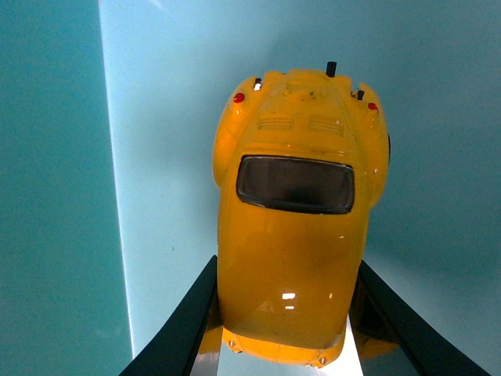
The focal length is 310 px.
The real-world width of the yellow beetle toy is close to thirty-six millimetres.
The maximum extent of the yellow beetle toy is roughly seventy-eight millimetres.
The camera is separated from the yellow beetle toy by seventy-one millimetres.
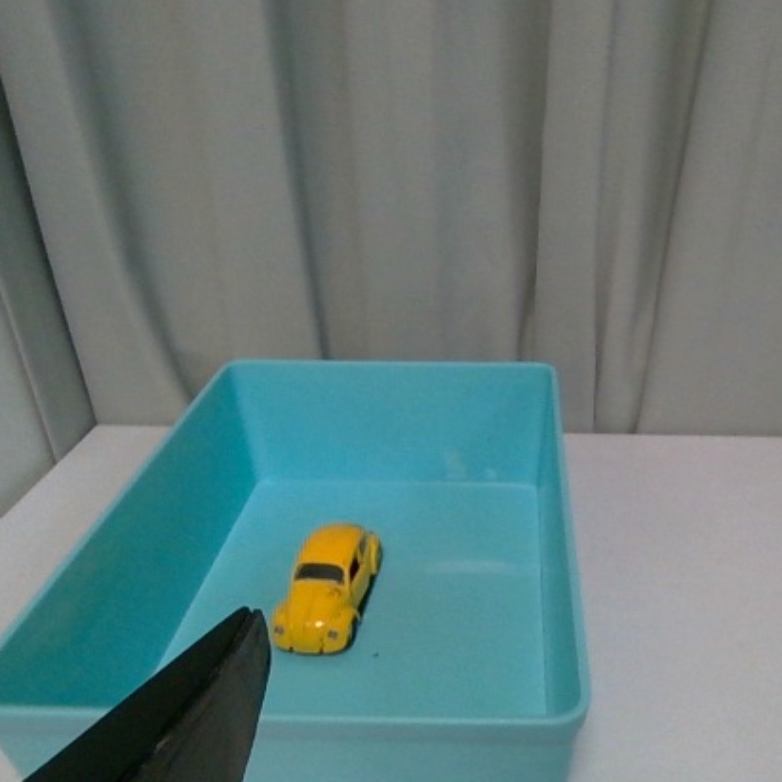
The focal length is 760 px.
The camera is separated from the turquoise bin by three hundred seventy-two millimetres.
